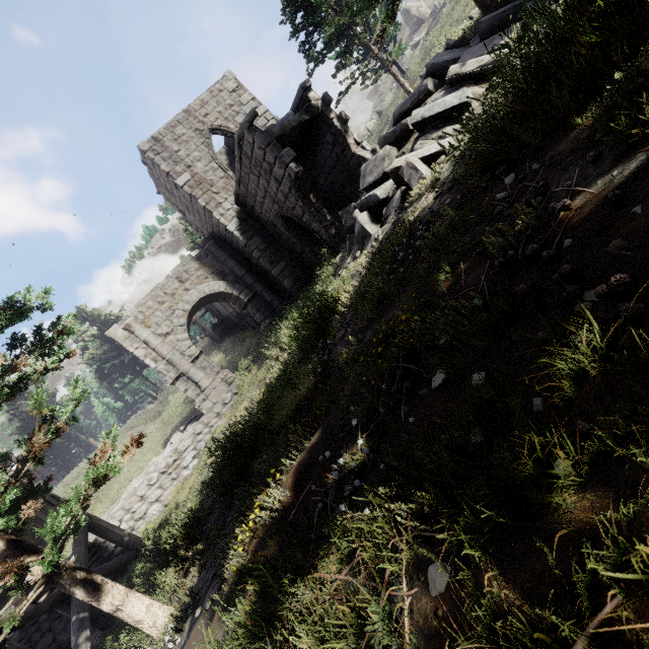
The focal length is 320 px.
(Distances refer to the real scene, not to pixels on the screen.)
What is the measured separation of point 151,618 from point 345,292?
20.3 ft

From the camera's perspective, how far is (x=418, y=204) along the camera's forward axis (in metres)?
5.07

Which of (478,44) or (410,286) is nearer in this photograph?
(410,286)

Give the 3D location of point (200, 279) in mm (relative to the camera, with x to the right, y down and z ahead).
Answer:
(-6532, -2373, 17062)

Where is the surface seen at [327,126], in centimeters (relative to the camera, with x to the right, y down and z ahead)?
(10, -749, 1227)

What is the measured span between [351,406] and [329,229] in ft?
31.2

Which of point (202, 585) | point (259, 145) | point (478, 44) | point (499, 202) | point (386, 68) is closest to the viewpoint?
point (499, 202)

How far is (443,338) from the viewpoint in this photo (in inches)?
87.0

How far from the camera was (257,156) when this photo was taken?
10742 millimetres

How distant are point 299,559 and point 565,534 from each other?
171 cm

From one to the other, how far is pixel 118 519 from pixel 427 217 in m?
16.7

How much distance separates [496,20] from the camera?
249 inches

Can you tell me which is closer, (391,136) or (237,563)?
(237,563)

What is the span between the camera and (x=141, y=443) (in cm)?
494

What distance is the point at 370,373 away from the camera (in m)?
3.01

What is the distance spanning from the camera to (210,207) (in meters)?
15.1

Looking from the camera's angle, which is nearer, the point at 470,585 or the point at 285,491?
the point at 470,585

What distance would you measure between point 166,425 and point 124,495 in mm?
9440

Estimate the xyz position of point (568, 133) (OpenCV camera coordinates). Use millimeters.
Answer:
(1919, -1504, 2553)

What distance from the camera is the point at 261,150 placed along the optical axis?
1032cm

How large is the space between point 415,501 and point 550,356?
986 mm

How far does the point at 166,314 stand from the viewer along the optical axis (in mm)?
16312

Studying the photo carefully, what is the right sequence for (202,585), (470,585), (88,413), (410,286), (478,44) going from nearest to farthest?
(470,585)
(410,286)
(202,585)
(478,44)
(88,413)
